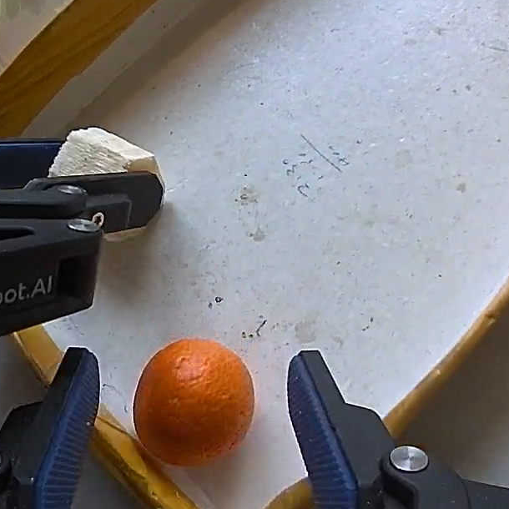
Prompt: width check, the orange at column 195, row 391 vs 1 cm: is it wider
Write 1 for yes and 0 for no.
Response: 1

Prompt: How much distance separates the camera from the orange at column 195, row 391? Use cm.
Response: 12.8 cm

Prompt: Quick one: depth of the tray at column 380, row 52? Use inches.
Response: 7.5 in

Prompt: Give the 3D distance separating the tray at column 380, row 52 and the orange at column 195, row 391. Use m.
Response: 0.150 m

